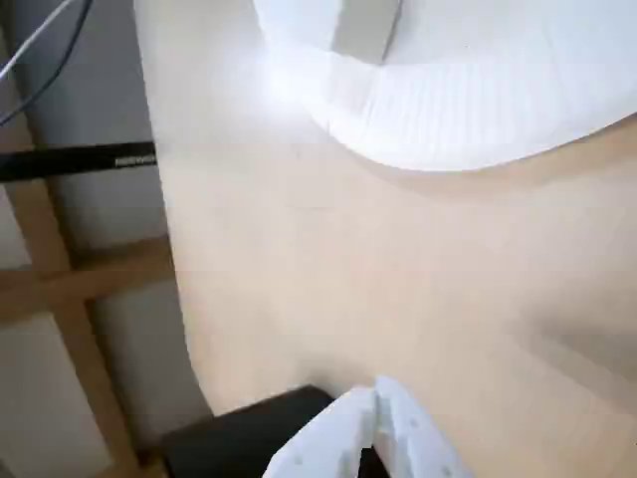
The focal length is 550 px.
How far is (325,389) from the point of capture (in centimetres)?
27.6
